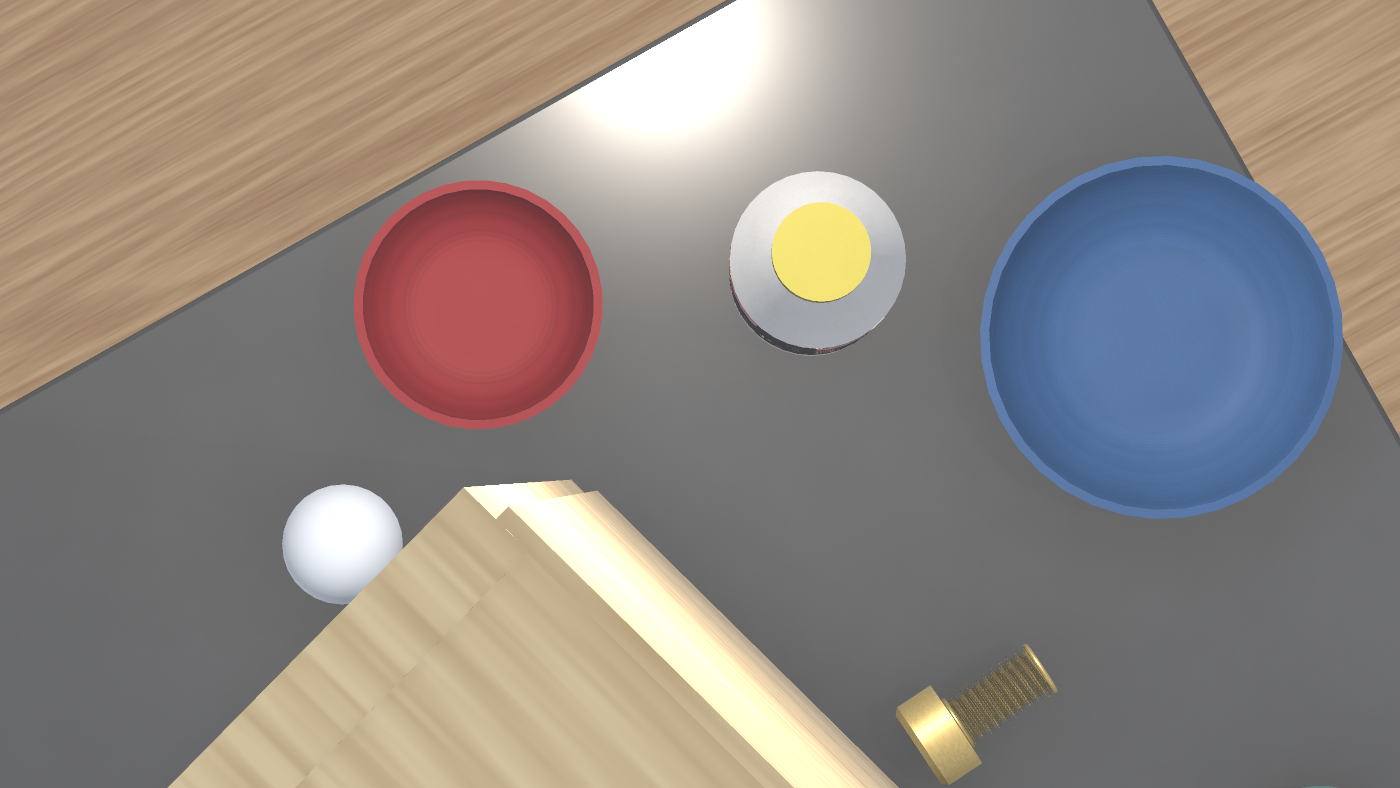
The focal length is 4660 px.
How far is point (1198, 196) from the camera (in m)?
1.550
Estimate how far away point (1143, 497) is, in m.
1.543
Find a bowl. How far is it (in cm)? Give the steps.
Location: (478, 304)
Opposite edges: (354, 304), (602, 304)
Size in the image = 602 - 354 = 248 px
Real size ≈ 8.2 cm
Distance = focal length × real size / size in the image = 4660 × 8.2 / 248 = 154.1 cm
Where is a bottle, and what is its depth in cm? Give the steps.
Location: (816, 263)
Opposite edges: (749, 327), (879, 197)
Size in the image = √((879 - 749)² + (327 - 197)²) = 184 px
Real size ≈ 5.7 cm
Distance = focal length × real size / size in the image = 4660 × 5.7 / 184 = 144.4 cm
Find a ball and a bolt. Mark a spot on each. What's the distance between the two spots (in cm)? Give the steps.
Ball: pixel (340, 541), depth ≈ 152.4 cm
Bolt: pixel (970, 714), depth ≈ 154.0 cm
Offset across the image ≈ 21.5 cm
Depth offset = 154.0 - 152.4 = 1.6 cm
Distance = √(offset across the image² + depth offset²) = √(21.5² + 1.6²) = 21.6 cm
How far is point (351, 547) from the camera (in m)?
1.525
